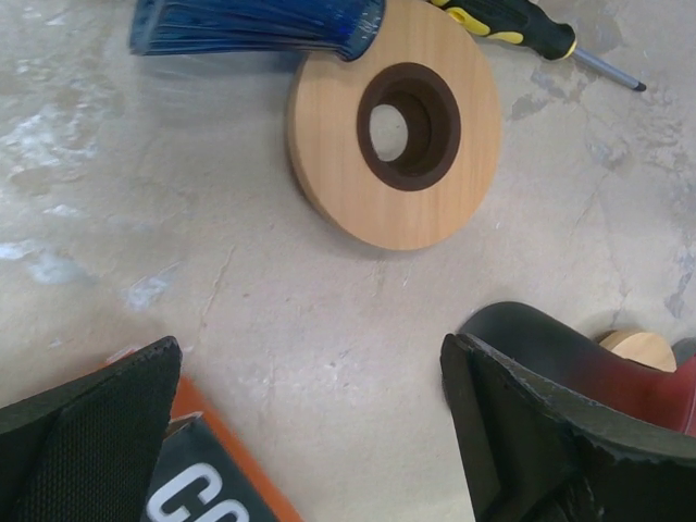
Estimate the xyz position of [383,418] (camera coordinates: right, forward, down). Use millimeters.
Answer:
(21, 281, 95)

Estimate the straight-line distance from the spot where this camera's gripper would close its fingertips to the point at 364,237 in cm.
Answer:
8.9

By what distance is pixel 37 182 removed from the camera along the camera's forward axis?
7.28 inches

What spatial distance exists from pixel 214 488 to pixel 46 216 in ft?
0.42

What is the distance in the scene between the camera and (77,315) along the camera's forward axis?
0.20m

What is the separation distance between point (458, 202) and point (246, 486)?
6.71 inches

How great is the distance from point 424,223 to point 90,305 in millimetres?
161

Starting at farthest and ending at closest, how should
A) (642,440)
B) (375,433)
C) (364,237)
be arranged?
(375,433) > (364,237) > (642,440)

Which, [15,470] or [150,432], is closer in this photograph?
[15,470]

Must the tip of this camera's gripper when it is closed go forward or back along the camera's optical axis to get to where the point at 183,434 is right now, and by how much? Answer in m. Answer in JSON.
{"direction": "forward", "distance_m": 0.026}

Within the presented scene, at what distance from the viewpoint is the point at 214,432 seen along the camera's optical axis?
7.08 inches

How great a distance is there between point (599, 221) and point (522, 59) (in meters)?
0.14

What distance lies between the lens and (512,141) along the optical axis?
0.971ft

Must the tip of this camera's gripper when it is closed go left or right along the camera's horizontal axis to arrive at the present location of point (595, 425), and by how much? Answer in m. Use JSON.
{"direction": "right", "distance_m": 0.051}

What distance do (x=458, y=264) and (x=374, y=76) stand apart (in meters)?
0.13

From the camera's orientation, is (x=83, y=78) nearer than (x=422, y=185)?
Yes

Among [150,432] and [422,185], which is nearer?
[150,432]

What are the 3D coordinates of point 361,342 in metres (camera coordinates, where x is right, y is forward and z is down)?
(0.008, 0.266, 0.046)

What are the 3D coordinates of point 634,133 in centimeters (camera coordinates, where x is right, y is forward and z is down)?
(21.5, 34.9, -9.6)

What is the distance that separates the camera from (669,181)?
37.8 cm

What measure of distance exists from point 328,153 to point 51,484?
16.6 cm

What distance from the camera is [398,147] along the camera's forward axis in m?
0.26

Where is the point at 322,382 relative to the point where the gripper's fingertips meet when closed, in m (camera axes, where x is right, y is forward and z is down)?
(-0.005, 0.110, 0.041)

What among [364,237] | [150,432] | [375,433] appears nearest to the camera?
[150,432]

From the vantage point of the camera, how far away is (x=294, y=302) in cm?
24.4

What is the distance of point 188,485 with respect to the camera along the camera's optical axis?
178 millimetres

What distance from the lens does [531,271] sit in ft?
1.05
